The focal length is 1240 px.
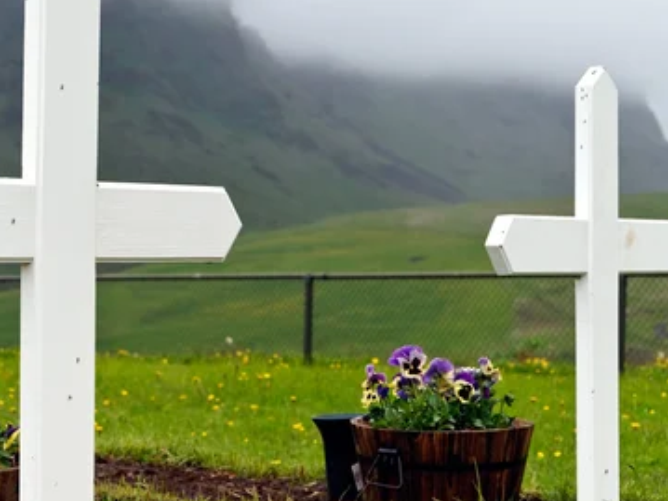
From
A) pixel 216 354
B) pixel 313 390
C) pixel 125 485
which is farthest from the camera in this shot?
pixel 216 354

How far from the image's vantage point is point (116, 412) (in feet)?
29.2

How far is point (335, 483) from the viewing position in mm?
5497

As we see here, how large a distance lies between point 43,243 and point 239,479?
2742 mm

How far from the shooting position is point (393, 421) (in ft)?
17.1

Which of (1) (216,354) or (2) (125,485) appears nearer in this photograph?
(2) (125,485)

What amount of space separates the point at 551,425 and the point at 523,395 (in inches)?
60.3

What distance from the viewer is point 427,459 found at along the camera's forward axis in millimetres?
4915

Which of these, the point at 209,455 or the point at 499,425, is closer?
the point at 499,425

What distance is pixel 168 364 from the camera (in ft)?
41.3

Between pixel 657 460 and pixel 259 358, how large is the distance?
639 centimetres

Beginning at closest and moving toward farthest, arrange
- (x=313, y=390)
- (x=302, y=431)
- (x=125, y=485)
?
(x=125, y=485) < (x=302, y=431) < (x=313, y=390)

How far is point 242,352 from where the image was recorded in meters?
13.0

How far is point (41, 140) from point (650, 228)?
2.88 metres

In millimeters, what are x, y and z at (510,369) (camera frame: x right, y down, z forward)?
(1723, 1161, 12072)

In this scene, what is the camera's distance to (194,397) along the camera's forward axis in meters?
9.67

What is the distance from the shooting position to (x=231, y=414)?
8773mm

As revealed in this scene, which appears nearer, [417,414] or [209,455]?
[417,414]

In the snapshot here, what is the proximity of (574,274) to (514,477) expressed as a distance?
34.2 inches

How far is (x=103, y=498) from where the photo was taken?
5239 millimetres

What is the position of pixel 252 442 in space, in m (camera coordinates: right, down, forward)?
(-0.49, 1.15, 7.44)

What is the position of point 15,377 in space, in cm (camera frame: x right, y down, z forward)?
(-290, 115, 1128)

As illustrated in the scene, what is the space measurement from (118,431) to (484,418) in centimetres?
343
